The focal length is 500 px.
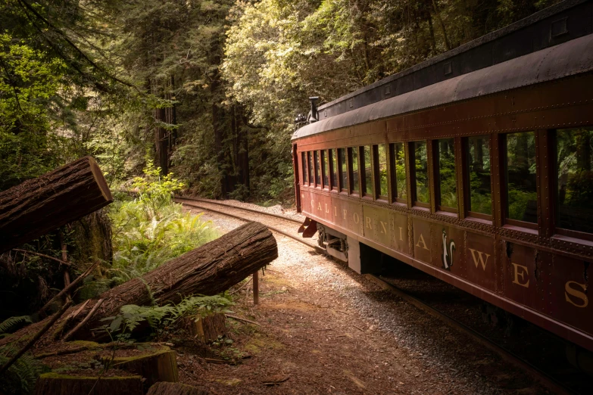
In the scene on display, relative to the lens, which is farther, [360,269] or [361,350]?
[360,269]

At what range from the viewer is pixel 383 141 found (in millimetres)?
7621

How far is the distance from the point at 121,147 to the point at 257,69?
31.0ft

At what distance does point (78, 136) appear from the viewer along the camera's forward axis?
10.8 m

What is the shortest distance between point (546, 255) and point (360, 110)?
5.06m

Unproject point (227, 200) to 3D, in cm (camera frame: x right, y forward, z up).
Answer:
(-352, 2567, -17)

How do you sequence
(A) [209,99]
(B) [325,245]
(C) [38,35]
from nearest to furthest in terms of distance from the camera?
(C) [38,35]
(B) [325,245]
(A) [209,99]

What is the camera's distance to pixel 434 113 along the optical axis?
19.8ft

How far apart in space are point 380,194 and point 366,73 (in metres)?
10.7

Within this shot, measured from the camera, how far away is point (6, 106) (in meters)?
7.72

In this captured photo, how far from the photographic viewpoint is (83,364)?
4184mm

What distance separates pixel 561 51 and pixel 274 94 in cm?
1847

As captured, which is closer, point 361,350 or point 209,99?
point 361,350

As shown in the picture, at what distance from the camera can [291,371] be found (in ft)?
17.9

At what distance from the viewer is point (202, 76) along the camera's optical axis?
2852 cm

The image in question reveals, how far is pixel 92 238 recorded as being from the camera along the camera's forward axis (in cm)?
776

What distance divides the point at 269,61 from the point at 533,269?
17822 mm

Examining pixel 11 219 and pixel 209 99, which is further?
pixel 209 99

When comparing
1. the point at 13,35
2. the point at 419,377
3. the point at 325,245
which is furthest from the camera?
the point at 325,245

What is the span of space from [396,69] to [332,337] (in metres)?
11.8

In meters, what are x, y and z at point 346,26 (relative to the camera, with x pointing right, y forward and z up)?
(1.58, 15.85, 5.39)

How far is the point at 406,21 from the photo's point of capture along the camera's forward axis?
1517 cm

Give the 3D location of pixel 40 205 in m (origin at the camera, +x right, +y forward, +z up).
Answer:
(-2.49, 4.88, -0.08)
